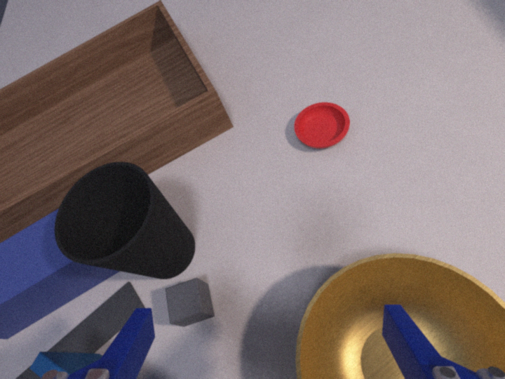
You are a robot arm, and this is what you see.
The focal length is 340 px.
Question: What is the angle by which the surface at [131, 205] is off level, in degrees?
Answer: 83 deg

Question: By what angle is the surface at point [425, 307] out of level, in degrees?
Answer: 42 deg

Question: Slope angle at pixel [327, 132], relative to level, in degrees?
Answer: 0 deg

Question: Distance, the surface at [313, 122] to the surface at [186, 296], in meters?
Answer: 0.222 metres

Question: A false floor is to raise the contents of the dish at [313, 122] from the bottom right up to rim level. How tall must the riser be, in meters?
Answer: 0.009 metres

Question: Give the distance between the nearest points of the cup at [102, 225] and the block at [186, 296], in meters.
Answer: 0.015 metres

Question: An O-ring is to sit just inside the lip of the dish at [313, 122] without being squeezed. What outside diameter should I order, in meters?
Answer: 0.048 metres

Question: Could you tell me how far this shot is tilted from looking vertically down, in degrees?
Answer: 30 deg

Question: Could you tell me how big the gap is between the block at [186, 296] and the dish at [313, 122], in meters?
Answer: 0.170 metres

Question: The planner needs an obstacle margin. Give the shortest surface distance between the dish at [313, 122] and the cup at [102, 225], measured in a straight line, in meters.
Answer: 0.146 metres

